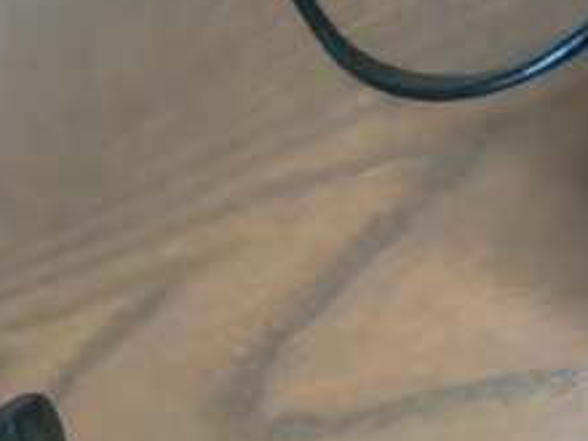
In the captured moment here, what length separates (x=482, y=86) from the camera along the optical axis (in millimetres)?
212

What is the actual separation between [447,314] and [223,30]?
12.1cm

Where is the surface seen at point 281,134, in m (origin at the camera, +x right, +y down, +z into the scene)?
(-0.002, -0.025, 0.254)

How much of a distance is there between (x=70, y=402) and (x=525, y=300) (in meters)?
0.157

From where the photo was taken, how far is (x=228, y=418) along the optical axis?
9.81 inches

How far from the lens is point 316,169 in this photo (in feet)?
0.800

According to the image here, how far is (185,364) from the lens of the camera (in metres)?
0.263

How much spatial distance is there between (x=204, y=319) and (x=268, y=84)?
7.0 centimetres

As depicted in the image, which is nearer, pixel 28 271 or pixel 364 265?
pixel 364 265

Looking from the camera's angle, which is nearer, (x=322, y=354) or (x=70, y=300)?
(x=322, y=354)

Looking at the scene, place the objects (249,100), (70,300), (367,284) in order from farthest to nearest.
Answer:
(70,300), (249,100), (367,284)

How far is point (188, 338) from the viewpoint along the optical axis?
264 millimetres

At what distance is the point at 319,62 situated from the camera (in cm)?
25.0

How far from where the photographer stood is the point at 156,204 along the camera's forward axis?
283mm

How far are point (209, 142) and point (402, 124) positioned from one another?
0.227ft

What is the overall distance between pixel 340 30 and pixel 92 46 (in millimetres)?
109

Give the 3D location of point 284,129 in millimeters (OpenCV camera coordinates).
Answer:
(-2, -26, 254)

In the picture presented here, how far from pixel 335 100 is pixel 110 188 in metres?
0.090

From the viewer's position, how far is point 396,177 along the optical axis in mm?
226

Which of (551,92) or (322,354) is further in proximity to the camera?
(322,354)

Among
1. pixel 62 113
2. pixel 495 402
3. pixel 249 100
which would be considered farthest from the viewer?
pixel 62 113

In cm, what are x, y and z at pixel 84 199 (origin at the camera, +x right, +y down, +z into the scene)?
(-6.6, -0.8, 30.5)

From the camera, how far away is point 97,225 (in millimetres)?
299
